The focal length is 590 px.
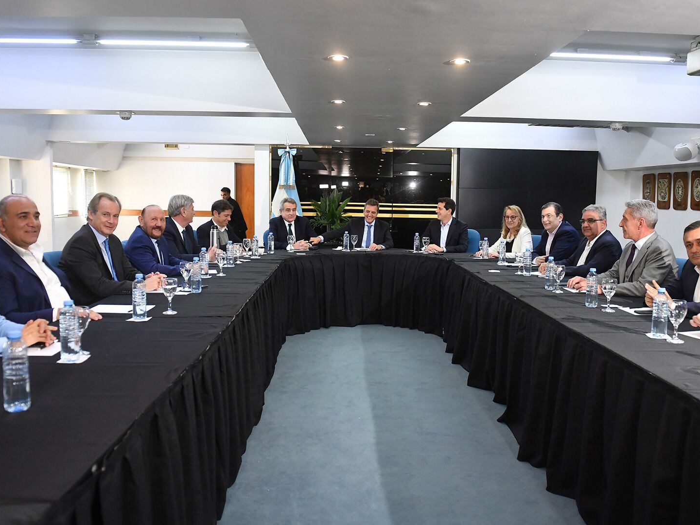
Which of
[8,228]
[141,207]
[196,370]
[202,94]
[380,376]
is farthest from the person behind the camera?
[141,207]

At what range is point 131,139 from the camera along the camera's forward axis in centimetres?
918

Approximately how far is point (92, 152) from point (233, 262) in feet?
25.0

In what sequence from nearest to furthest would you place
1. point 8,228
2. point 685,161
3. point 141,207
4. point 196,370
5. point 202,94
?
point 196,370 < point 8,228 < point 202,94 < point 685,161 < point 141,207

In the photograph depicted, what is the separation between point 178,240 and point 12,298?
9.72 feet

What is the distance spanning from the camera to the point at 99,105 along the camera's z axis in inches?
227

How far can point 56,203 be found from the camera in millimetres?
11291

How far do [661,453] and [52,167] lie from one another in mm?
9582

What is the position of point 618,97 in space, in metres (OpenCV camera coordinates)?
(2.69, -1.65, 5.87)

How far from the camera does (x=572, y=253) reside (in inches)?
221

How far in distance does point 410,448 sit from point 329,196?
277 inches

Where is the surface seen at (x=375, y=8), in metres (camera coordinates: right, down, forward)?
(0.11, -1.12, 2.62)

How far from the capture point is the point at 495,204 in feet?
30.9

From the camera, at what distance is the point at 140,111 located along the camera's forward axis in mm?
5967

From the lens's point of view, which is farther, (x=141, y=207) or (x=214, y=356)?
(x=141, y=207)

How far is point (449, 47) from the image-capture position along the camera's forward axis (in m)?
3.26

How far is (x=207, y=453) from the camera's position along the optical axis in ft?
7.45

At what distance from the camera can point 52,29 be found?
5.04m

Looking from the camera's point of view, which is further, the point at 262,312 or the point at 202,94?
the point at 202,94

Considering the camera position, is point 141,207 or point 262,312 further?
point 141,207

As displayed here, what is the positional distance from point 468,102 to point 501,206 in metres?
4.63

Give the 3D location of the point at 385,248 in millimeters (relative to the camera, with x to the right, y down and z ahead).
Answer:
(415, -165, 6845)

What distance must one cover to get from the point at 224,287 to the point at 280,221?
9.88ft
